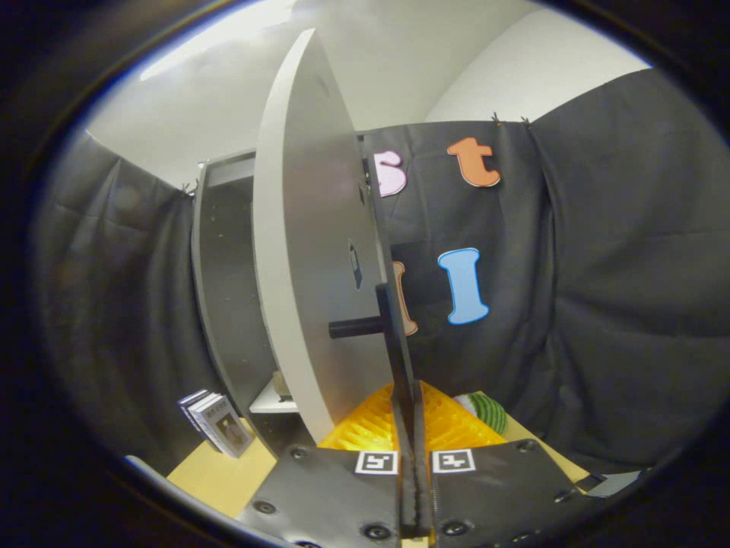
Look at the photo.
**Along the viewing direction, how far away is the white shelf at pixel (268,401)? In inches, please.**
~16.8 in

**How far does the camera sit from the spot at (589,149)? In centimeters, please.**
~44.5 cm

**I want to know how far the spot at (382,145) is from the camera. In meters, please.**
~0.851 m

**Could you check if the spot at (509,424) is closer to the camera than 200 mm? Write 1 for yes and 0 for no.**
0

